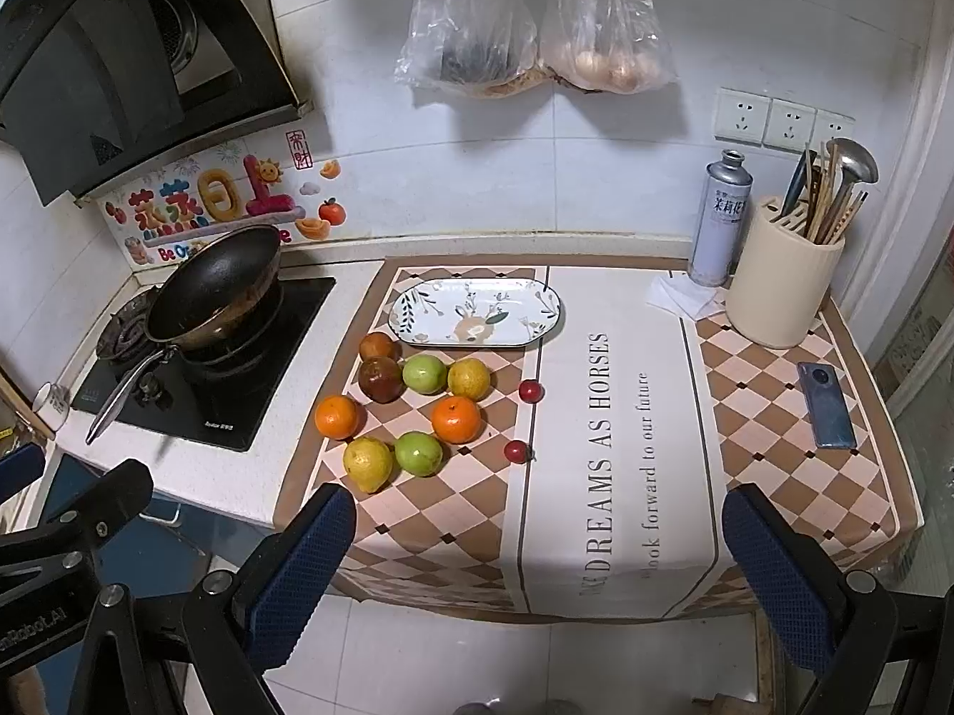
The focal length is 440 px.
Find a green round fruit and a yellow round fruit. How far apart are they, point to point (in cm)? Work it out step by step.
Green round fruit: pixel (424, 373), depth ≈ 58.3 cm
Yellow round fruit: pixel (469, 377), depth ≈ 58.0 cm
Difference in the image plane ≈ 6.2 cm
Depth difference = 58.3 - 58.0 = 0.3 cm
Straight-line distance = √(difference in the image plane² + depth difference²) = √(6.2² + 0.3²) = 6.2 cm
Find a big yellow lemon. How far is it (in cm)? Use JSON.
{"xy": [367, 463], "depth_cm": 48.3}
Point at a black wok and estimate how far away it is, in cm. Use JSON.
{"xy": [217, 288], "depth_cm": 70.6}
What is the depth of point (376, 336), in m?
0.630
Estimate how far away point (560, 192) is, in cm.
73.6
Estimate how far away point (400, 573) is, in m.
0.518
